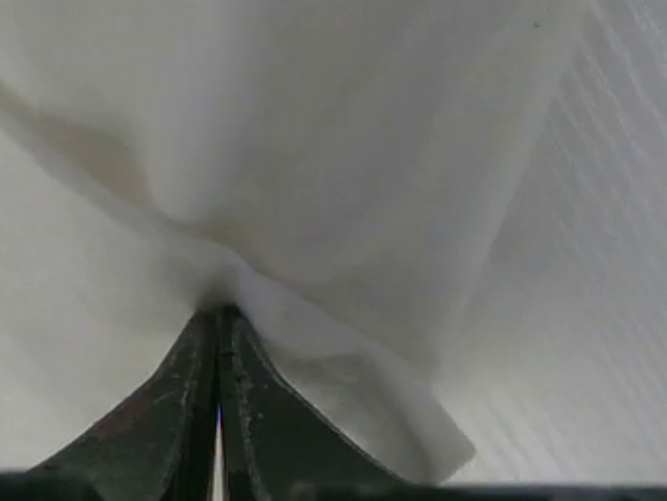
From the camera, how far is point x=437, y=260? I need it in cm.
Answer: 13.4
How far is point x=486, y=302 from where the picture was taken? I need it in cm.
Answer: 13.7
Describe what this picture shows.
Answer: A dark gripper pinches a pale, thin fabric lying over a light surface with faint diagonal lines.
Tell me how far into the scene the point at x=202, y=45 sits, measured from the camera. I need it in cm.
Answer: 12.0
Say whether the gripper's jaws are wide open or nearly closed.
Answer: nearly closed
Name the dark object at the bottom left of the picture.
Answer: gripper jaws
